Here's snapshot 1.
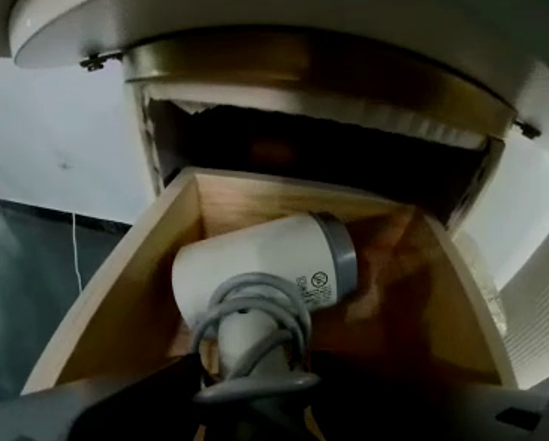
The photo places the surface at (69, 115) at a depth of 64.7 centimetres.
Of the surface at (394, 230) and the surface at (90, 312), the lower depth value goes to the surface at (90, 312).
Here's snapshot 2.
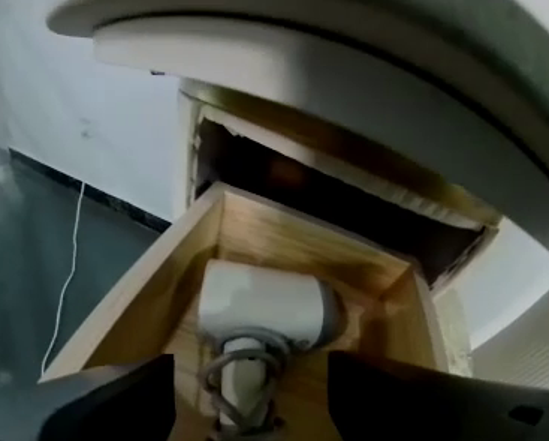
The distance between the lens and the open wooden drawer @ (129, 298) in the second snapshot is 9.9 centimetres.
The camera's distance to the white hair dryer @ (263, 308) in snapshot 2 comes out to 15.9 centimetres.
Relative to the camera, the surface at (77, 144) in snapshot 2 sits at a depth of 86.8 centimetres.
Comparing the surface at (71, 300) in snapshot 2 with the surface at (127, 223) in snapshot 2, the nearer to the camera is the surface at (71, 300) in snapshot 2.
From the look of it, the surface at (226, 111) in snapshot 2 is 13.9 centimetres from the camera.
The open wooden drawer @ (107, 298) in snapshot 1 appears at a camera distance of 8.4 centimetres.
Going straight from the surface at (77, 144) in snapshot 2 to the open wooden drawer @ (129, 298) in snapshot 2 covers 125.3 centimetres.
